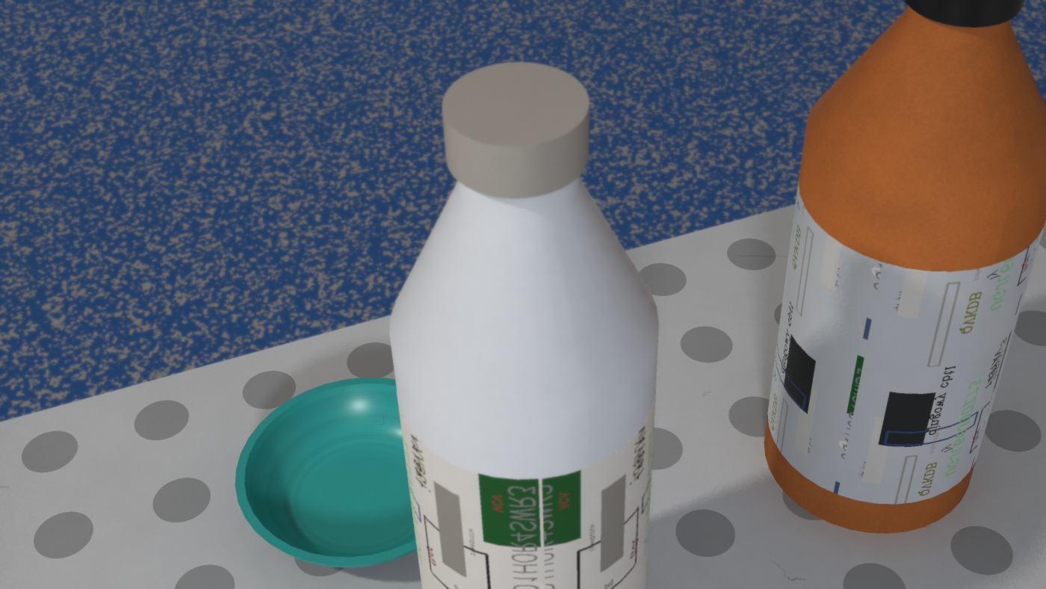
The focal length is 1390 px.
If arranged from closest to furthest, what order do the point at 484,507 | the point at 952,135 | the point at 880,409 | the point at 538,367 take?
1. the point at 538,367
2. the point at 484,507
3. the point at 952,135
4. the point at 880,409

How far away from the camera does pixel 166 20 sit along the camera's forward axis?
7.733 ft

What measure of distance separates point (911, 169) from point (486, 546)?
0.478 feet

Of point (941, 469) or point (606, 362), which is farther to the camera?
point (941, 469)

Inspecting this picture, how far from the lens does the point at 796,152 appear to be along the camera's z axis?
6.666ft

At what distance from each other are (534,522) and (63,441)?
231 mm

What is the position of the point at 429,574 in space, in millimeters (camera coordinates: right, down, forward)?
(-24, 73, 362)

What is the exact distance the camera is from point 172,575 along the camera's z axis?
0.443 metres

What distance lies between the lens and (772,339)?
514mm

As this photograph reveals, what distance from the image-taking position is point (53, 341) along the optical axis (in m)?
1.781

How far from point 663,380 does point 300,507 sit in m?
0.137

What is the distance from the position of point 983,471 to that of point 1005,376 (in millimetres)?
48

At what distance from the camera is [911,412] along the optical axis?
1.340 feet

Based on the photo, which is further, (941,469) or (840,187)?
(941,469)

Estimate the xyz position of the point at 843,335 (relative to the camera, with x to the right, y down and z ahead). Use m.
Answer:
(0.092, 0.012, 0.399)

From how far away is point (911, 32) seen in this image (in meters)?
0.356

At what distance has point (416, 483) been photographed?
0.339m
